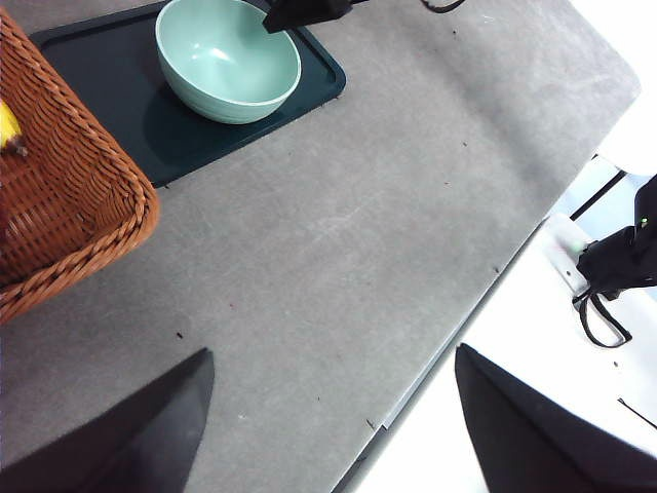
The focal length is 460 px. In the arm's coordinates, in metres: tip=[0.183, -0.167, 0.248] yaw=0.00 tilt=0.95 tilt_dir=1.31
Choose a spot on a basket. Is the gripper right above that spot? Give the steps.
Basket: pixel (78, 202)
Spot straight below the gripper: (220, 463)
Gap right in the image ~ -0.122 m
Gap up in the image ~ 0.159 m
Image right, in the arm's axes = (cos(yaw), sin(yaw)) = (cos(0.00), sin(0.00)) = (1.000, 0.000)
Image up, in the arm's axes = (-sin(yaw), cos(yaw)) = (0.000, 1.000)
Move = gap right * image right + gap up * image up = -0.122 * (1.000, 0.000) + 0.159 * (0.000, 1.000) = (-0.122, 0.159) m
New position = tip + move = (0.183, -0.167) + (-0.122, 0.159) = (0.061, -0.008) m
Length of the move = sqrt((-0.122)**2 + 0.159**2) = 0.200 m
Lined up (within 0.02 m)? 0.200 >= 0.02, so no
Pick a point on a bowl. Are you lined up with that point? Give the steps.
Bowl: pixel (233, 71)
Spot straight below the gripper: (220, 463)
Gap right in the image ~ -0.033 m, ignoring height (the point only appears right of the landing spot because of the viewpoint)
Gap up in the image ~ 0.341 m
Image right, in the arm's axes = (cos(yaw), sin(yaw)) = (cos(0.00), sin(0.00)) = (1.000, 0.000)
Image up, in the arm's axes = (-sin(yaw), cos(yaw)) = (0.000, 1.000)
Move = gap right * image right + gap up * image up = -0.033 * (1.000, 0.000) + 0.341 * (0.000, 1.000) = (-0.033, 0.341) m
New position = tip + move = (0.183, -0.167) + (-0.033, 0.341) = (0.150, 0.174) m
Length of the move = sqrt((-0.033)**2 + 0.341**2) = 0.343 m
Lined up (within 0.02 m)? 0.343 >= 0.02, so no
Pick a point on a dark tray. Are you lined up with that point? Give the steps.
Dark tray: pixel (106, 55)
Spot straight below the gripper: (220, 463)
Gap right in the image ~ -0.140 m
Gap up in the image ~ 0.312 m
Image right, in the arm's axes = (cos(yaw), sin(yaw)) = (cos(0.00), sin(0.00)) = (1.000, 0.000)
Image up, in the arm's axes = (-sin(yaw), cos(yaw)) = (0.000, 1.000)
Move = gap right * image right + gap up * image up = -0.140 * (1.000, 0.000) + 0.312 * (0.000, 1.000) = (-0.140, 0.312) m
New position = tip + move = (0.183, -0.167) + (-0.140, 0.312) = (0.043, 0.145) m
Length of the move = sqrt((-0.140)**2 + 0.312**2) = 0.342 m
Lined up (within 0.02 m)? 0.342 >= 0.02, so no
